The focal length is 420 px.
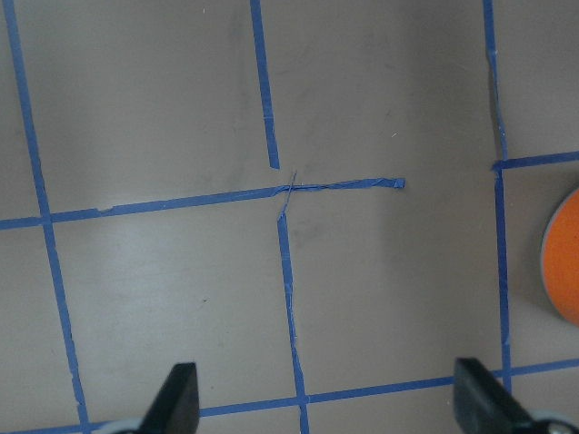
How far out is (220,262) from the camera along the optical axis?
45.5cm

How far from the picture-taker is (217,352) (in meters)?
0.468

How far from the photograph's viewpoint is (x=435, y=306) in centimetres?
47.0

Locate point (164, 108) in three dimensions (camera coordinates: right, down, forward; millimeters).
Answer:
(-127, -111, 432)

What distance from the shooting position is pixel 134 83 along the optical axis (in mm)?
427

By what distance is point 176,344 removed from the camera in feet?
1.526

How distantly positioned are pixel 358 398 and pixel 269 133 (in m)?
0.314

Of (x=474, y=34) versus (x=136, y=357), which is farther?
(x=136, y=357)

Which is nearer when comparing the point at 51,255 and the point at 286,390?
the point at 51,255

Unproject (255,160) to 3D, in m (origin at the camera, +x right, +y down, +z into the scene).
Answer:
(-0.035, -0.059, 0.442)

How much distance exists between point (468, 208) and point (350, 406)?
26.0 centimetres

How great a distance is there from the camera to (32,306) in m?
0.454

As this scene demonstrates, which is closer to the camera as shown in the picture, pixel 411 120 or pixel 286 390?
pixel 411 120

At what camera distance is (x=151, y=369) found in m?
0.468

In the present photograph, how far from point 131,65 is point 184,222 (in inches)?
6.58

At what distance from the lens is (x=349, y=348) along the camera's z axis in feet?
1.551

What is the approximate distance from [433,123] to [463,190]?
0.258 feet

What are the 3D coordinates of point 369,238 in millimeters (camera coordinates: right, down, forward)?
(87, 23, 457)

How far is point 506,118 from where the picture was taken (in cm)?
44.5

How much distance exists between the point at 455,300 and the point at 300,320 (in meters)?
0.175

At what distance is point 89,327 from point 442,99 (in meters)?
0.449
